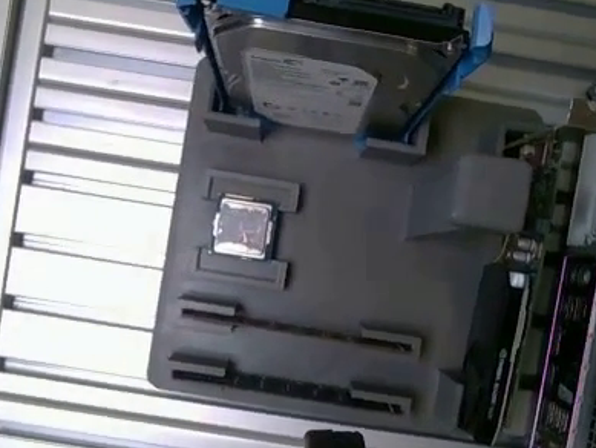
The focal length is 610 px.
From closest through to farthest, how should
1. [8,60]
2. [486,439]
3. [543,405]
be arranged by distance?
1. [486,439]
2. [543,405]
3. [8,60]

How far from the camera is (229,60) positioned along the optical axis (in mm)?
271

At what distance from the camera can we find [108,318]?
373 millimetres

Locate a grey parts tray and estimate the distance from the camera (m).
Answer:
(336, 241), 0.369 m

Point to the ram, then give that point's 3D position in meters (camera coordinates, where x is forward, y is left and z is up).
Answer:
(291, 387), at (0.362, 0.004, -0.099)

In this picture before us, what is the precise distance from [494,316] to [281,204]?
0.136 metres

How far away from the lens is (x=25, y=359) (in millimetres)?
370

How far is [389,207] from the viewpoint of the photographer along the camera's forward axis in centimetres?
37.1

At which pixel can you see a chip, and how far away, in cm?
(242, 226), 35.7 cm

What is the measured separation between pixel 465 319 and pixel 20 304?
0.276 m

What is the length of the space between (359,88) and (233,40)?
0.210ft

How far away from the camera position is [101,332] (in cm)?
37.1

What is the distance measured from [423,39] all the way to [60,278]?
262 millimetres

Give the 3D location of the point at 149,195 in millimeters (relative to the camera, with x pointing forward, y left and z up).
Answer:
(377, 92, 17)

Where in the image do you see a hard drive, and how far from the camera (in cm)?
[330,63], 25.7 cm

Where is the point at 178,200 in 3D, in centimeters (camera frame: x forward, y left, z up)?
(36.9, 7.3, 1.4)

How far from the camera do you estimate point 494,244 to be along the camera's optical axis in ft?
1.217

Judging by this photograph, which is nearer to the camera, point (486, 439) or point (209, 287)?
point (486, 439)

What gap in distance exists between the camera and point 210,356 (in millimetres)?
362

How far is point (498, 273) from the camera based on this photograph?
0.314m

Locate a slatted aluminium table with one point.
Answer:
(91,241)

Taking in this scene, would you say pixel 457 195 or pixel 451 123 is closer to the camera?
pixel 457 195
